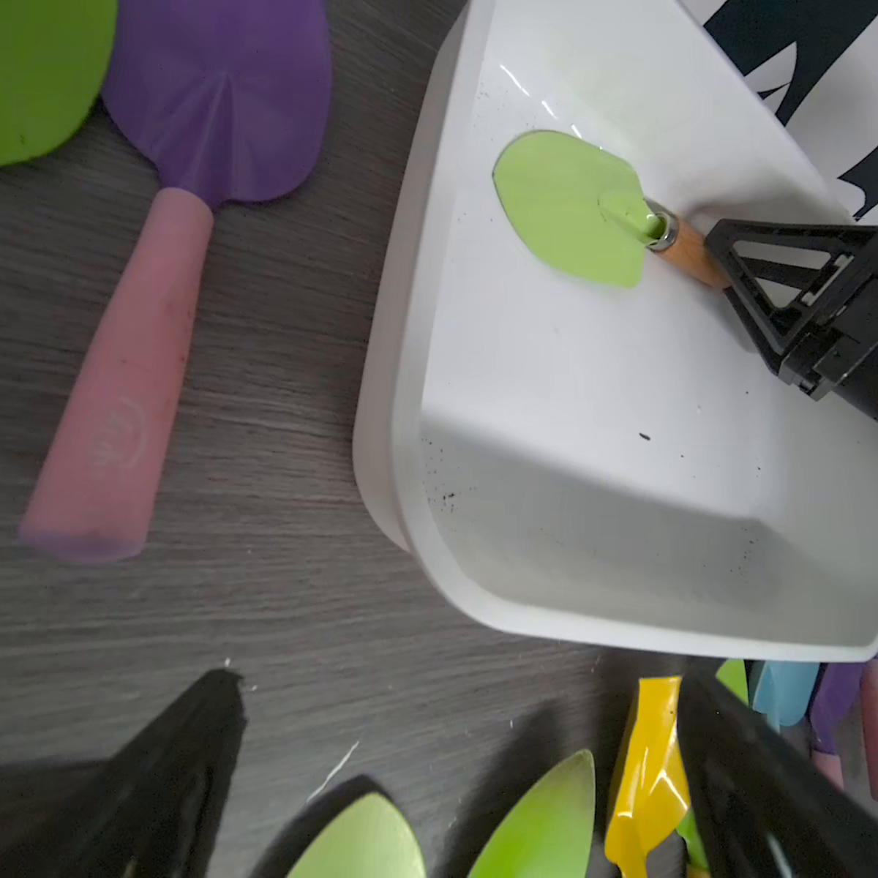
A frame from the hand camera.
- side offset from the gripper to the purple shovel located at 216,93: left: 7.9 cm
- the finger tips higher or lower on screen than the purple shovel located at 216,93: lower
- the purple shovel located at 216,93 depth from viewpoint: 16.7 cm
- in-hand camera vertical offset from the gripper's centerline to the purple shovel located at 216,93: up: 10.6 cm
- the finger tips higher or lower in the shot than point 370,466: lower
